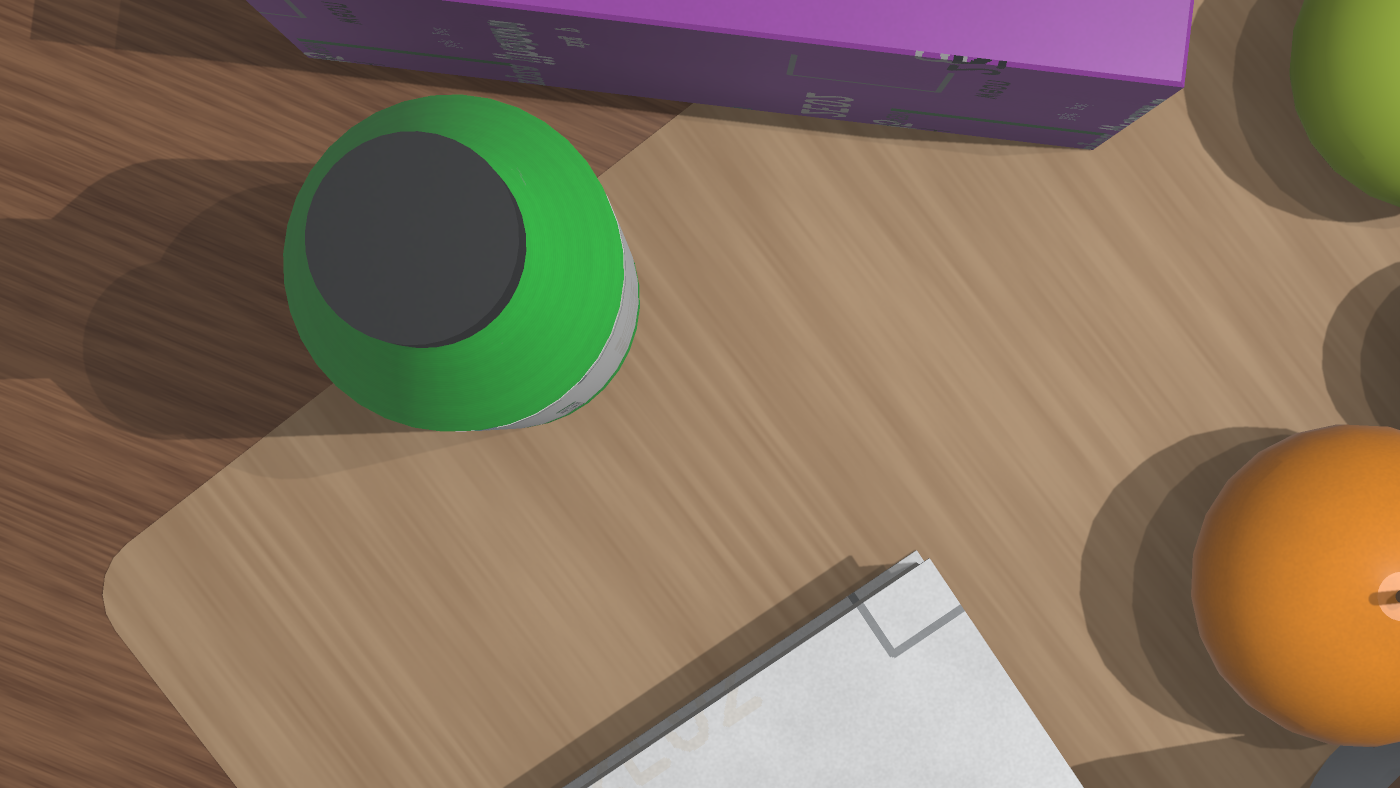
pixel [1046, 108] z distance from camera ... 42 cm
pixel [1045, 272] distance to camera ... 47 cm
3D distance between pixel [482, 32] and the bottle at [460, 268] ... 11 cm
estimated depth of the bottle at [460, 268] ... 31 cm
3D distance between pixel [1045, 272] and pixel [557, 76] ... 11 cm
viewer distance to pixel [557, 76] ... 45 cm
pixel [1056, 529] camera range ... 47 cm
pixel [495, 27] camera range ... 40 cm
